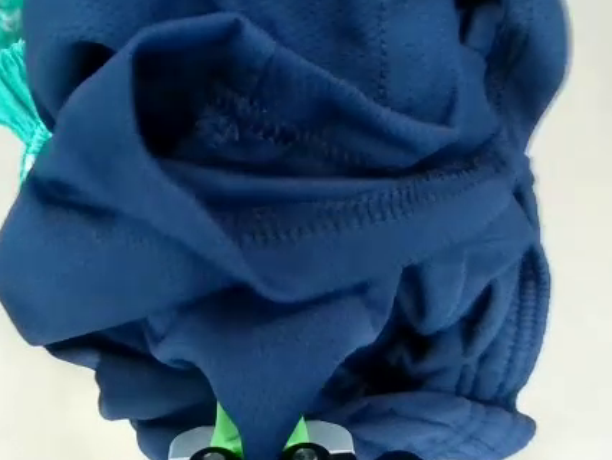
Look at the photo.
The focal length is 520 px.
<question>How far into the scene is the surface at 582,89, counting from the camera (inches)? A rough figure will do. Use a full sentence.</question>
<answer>The range from the camera to the surface at 582,89 is 11 inches.</answer>
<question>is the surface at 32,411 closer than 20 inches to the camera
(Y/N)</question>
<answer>Y</answer>
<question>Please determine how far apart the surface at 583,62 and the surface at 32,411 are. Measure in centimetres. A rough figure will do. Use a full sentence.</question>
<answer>The segment joining the surface at 583,62 and the surface at 32,411 has a length of 43 centimetres.</answer>
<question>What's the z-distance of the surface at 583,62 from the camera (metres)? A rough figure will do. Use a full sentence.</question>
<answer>Relative to the camera, the surface at 583,62 sits at a depth of 0.26 metres.</answer>
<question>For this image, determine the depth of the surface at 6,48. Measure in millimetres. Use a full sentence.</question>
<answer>The camera is separated from the surface at 6,48 by 156 millimetres.</answer>
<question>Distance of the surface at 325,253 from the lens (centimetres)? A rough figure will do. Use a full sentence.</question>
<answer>The surface at 325,253 has a depth from the camera of 11 centimetres.</answer>
